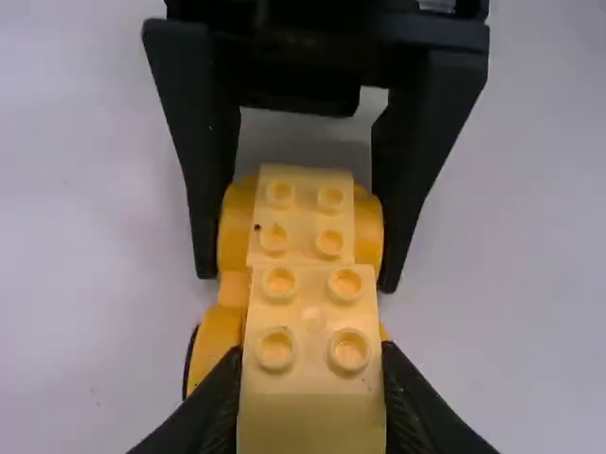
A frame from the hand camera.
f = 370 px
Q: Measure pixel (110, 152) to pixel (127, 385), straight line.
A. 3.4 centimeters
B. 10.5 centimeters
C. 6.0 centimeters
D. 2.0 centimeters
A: B. 10.5 centimeters
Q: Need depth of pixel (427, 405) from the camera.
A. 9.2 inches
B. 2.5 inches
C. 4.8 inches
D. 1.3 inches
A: B. 2.5 inches
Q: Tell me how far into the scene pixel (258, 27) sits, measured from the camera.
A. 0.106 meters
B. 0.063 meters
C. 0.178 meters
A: A. 0.106 meters
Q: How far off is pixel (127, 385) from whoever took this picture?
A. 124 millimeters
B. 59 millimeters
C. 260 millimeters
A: A. 124 millimeters
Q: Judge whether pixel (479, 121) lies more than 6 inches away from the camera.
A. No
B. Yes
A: B. Yes
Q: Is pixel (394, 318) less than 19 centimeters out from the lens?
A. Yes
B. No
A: A. Yes
